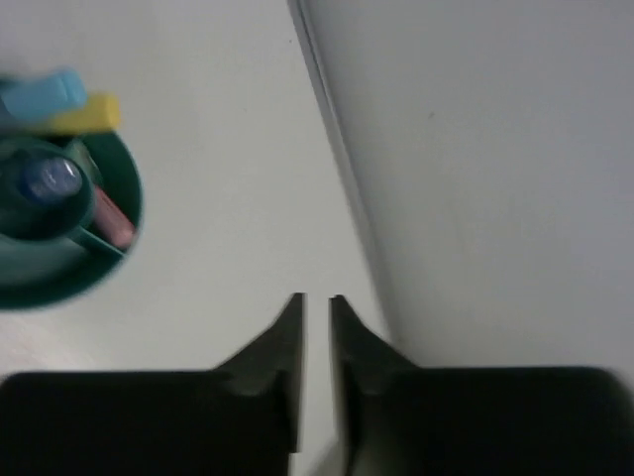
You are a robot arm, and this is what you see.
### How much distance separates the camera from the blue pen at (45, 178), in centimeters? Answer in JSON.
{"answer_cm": 20.0}

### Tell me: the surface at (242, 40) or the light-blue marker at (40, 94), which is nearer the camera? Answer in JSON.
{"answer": "light-blue marker at (40, 94)"}

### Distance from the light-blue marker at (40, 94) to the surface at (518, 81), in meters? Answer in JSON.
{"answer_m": 0.492}

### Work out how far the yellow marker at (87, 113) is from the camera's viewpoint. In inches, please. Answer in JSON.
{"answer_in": 9.8}

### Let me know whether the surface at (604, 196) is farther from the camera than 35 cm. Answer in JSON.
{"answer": true}

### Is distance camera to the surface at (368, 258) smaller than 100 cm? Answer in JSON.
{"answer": true}

